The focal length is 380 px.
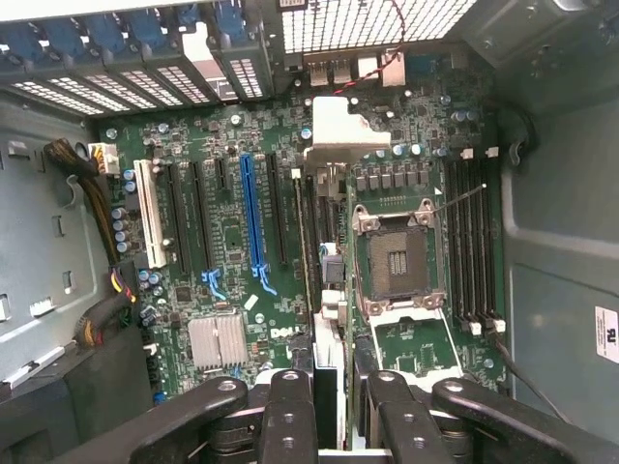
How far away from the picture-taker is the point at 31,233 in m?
0.226

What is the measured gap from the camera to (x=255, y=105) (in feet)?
1.000

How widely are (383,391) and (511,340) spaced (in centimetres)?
27.5

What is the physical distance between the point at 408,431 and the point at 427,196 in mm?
258

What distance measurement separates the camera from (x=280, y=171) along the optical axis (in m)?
0.310

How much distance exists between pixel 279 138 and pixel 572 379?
27.3 cm

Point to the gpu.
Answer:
[329,291]

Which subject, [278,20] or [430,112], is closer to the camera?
[278,20]

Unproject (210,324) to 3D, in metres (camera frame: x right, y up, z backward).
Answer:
(-0.081, -0.073, -0.316)

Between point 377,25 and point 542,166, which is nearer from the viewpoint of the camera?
point 377,25

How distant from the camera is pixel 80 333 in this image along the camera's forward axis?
0.251 metres

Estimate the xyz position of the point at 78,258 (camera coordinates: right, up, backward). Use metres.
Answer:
(-0.165, -0.016, -0.272)

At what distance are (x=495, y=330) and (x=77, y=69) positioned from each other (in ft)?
1.124

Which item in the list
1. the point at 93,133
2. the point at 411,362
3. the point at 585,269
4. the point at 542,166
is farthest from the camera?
the point at 411,362

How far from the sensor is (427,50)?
28.7 cm

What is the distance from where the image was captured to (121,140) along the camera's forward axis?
30.4 centimetres

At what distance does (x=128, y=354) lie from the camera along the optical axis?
0.910 ft

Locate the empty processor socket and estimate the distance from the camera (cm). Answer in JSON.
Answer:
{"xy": [398, 262], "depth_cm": 31.9}

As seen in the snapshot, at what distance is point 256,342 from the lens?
0.325m
